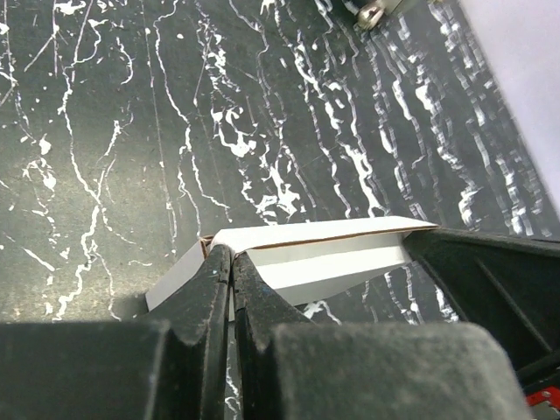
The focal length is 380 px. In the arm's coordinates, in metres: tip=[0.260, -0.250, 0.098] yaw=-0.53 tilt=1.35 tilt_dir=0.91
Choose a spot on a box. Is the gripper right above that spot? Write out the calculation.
Box: at (329, 254)
Where the gripper would land: (159, 299)
Gap right in the picture ≈ 0.053 m
Gap up in the picture ≈ 0.012 m
Picture right, in the arm's axes = (cos(yaw), sin(yaw)) = (cos(-0.53), sin(-0.53)) = (0.863, -0.506)
Picture up, in the arm's axes = (-sin(yaw), cos(yaw)) = (0.506, 0.863)
Move = gap right · picture right + gap up · picture up = 0.053 · (0.863, -0.506) + 0.012 · (0.506, 0.863) = (0.052, -0.016) m
New position = tip + move = (0.260, -0.250) + (0.052, -0.016) = (0.312, -0.266) m
Length of the move = √(0.052² + (-0.016)²) = 0.054 m
Lined up (within 0.02 m)? 0.054 ≥ 0.02, so no
